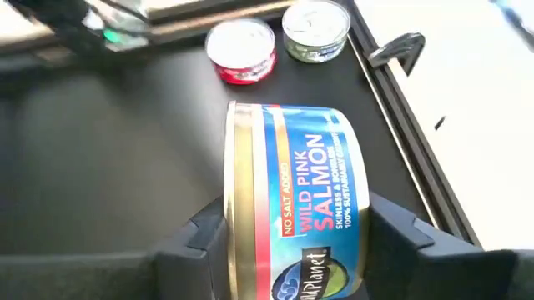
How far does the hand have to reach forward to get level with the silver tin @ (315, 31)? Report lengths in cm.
28.1
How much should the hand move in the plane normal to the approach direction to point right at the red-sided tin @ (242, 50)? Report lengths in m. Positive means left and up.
[0.045, 0.055]
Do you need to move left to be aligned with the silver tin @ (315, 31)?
no
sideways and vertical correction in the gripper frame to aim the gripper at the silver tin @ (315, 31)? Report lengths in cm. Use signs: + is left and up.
[-4.7, 7.8]
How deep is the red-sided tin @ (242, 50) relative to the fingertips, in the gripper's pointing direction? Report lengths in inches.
10.4
